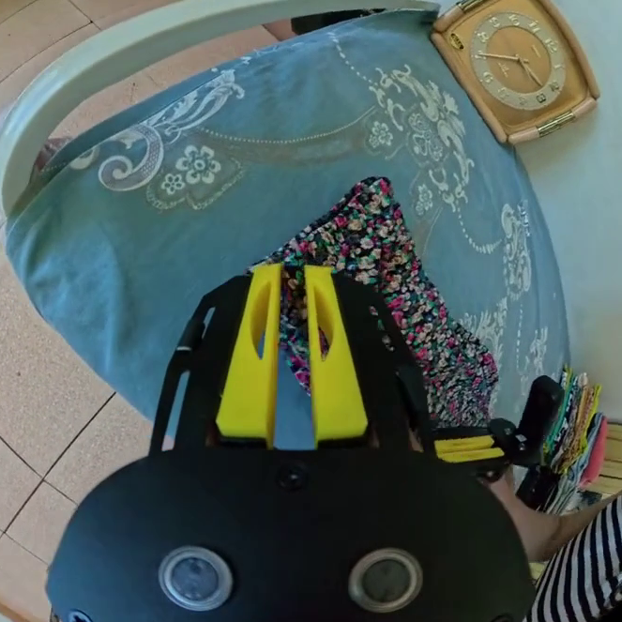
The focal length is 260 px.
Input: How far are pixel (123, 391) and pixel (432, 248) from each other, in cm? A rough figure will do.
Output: 55 cm
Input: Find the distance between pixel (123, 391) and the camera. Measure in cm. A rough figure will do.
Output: 24 cm
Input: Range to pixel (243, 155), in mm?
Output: 286 mm
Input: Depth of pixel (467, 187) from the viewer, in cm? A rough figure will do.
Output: 54 cm
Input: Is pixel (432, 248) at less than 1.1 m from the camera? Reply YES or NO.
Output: YES
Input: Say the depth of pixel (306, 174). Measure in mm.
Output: 333 mm
